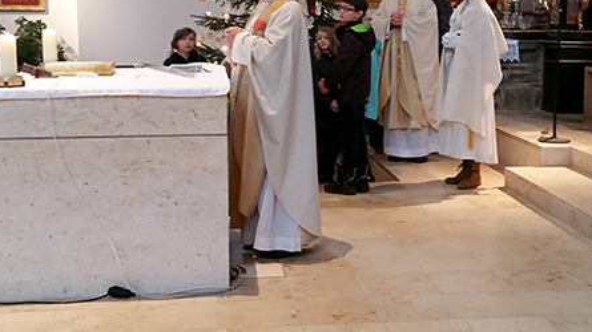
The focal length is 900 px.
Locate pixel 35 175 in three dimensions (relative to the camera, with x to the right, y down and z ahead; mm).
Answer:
(-1248, 46, 4350)

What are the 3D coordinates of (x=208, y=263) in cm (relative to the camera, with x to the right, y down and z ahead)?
(-44, 49, 456)

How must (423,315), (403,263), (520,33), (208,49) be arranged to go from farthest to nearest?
(520,33)
(208,49)
(403,263)
(423,315)

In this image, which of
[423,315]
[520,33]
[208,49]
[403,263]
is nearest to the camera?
[423,315]

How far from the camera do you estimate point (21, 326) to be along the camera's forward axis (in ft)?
13.6

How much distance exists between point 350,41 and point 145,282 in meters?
2.96

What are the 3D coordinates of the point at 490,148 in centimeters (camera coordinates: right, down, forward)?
(156, -14, 719)

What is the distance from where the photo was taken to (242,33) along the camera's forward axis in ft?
16.7

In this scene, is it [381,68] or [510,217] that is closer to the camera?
[510,217]

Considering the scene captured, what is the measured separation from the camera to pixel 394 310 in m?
4.35

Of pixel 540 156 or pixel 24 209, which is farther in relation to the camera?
pixel 540 156

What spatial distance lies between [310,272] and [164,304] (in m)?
0.91

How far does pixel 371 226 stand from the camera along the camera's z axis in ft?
19.9

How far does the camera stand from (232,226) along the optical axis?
5.30m

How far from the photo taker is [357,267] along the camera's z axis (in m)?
5.07

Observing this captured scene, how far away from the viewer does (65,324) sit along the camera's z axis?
164 inches

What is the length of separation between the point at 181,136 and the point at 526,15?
761cm

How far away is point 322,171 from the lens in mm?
7726

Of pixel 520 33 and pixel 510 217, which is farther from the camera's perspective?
pixel 520 33

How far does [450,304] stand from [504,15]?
21.7 ft

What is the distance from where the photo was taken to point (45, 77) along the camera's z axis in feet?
15.5

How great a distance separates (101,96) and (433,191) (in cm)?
355

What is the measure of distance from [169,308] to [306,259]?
1093 millimetres
